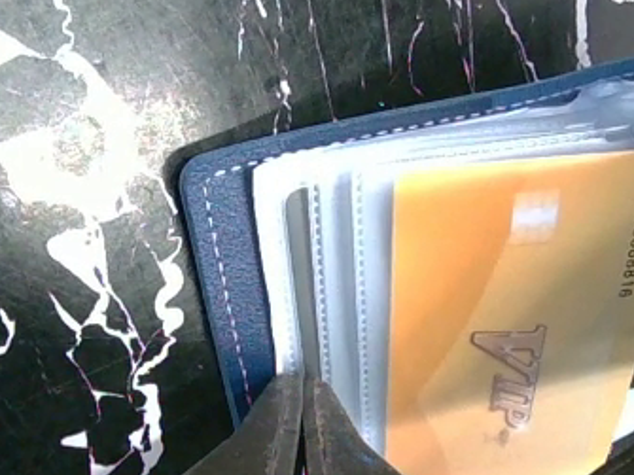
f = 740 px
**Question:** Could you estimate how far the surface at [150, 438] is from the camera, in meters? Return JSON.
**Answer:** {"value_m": 0.14}

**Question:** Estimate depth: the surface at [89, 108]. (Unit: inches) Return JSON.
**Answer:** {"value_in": 5}

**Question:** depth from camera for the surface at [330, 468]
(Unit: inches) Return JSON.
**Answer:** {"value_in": 4}

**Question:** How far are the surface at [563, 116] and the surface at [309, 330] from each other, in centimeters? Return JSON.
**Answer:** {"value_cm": 6}

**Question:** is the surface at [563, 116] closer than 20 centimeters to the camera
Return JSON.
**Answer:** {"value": true}

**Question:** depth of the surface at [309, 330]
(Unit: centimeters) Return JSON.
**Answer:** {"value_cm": 14}

